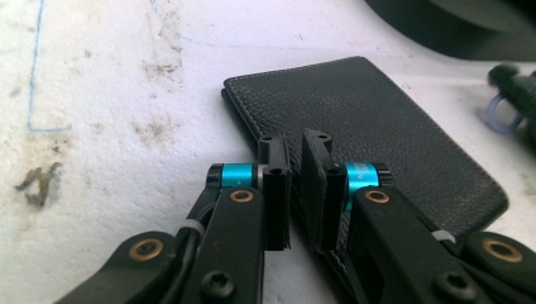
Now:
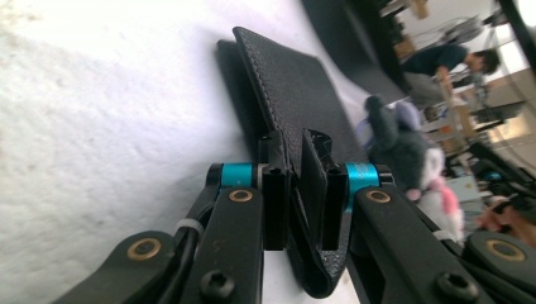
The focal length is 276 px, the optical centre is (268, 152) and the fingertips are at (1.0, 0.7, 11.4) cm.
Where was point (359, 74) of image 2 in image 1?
[482, 48]
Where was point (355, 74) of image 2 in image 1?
[476, 49]
